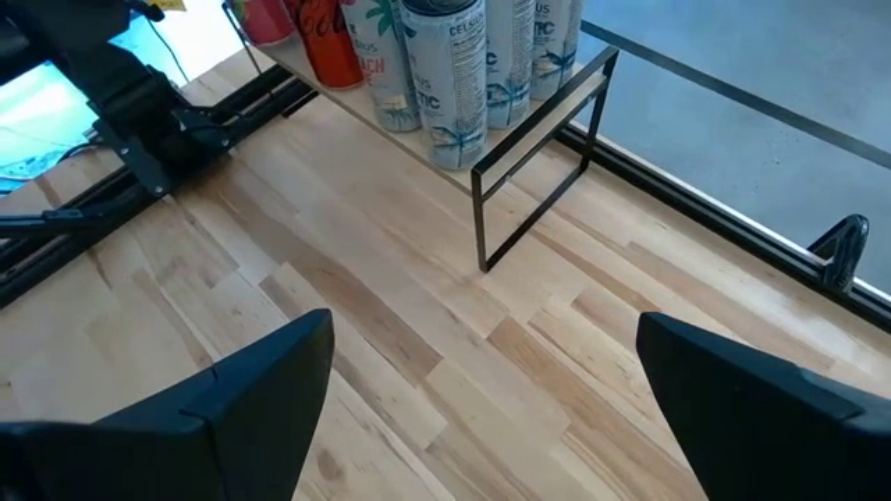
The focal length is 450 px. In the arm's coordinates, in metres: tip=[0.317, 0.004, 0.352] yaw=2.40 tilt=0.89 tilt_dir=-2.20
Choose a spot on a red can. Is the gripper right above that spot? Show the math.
Red can: at (326, 50)
Spot straight below the gripper: (517, 465)
Error right in the image ≈ -0.160 m
Error up in the image ≈ 0.351 m
Image right, in the arm's axes = (cos(yaw), sin(yaw)) = (cos(2.40), sin(2.40)) = (-0.737, 0.675)
Image up, in the arm's axes = (-sin(yaw), cos(yaw)) = (-0.675, -0.737)
Move = error right × image right + error up × image up = -0.160 × (-0.737, 0.675) + 0.351 × (-0.675, -0.737) = (-0.119, -0.367) m
New position = tip + move = (0.317, 0.004) + (-0.119, -0.367) = (0.198, -0.363) m
Distance to move = √((-0.119)² + (-0.367)²) = 0.386 m
Lined up (within 0.02 m)? 0.386 ≥ 0.02, so no
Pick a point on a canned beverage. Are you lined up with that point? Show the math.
Canned beverage: at (506, 99)
Spot straight below the gripper: (517, 465)
Error right in the image ≈ 0.010 m, after correcting for the viewing angle (in raw pixels, the point is left of the landing spot)
Error up in the image ≈ 0.279 m
Image right, in the arm's axes = (cos(yaw), sin(yaw)) = (cos(2.40), sin(2.40)) = (-0.737, 0.675)
Image up, in the arm's axes = (-sin(yaw), cos(yaw)) = (-0.675, -0.737)
Move = error right × image right + error up × image up = 0.010 × (-0.737, 0.675) + 0.279 × (-0.675, -0.737) = (-0.196, -0.199) m
New position = tip + move = (0.317, 0.004) + (-0.196, -0.199) = (0.121, -0.195) m
Distance to move = √((-0.196)² + (-0.199)²) = 0.279 m
Lined up (within 0.02 m)? 0.279 ≥ 0.02, so no
